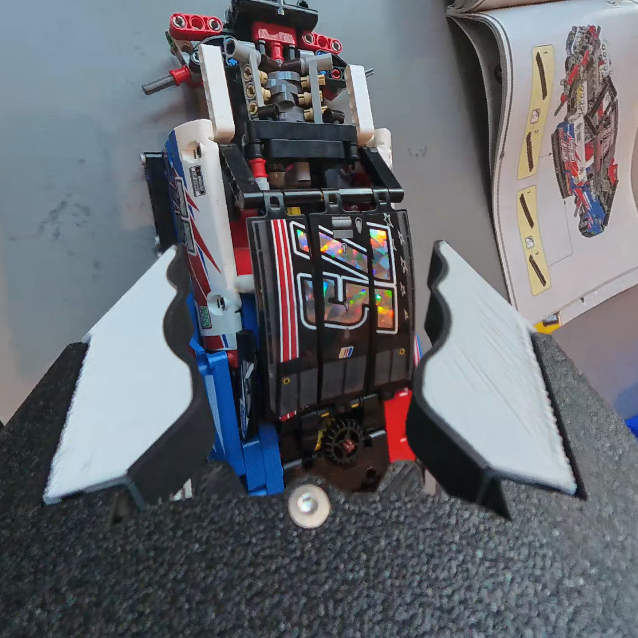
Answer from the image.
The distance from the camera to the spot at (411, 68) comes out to 226 millimetres.
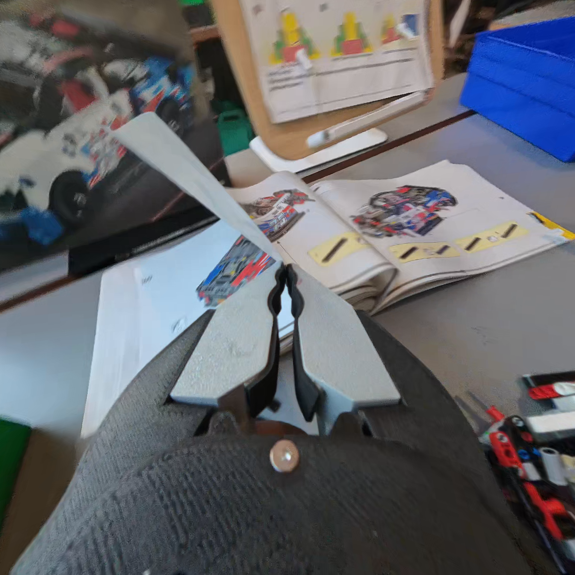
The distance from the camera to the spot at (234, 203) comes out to 120 millimetres.
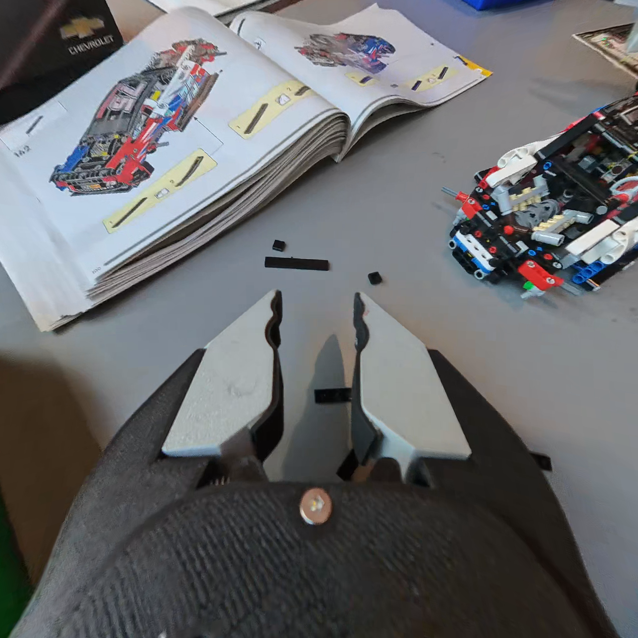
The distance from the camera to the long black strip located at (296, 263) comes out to 203 millimetres.
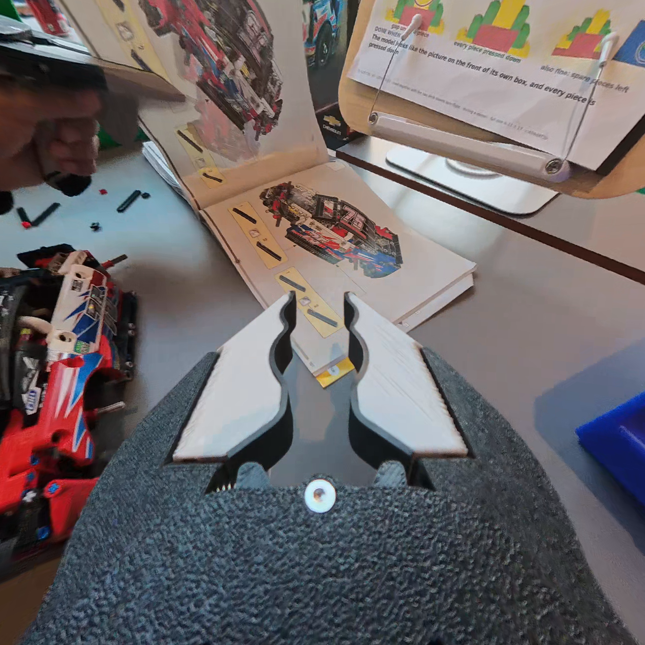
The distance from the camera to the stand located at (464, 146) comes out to 269 millimetres.
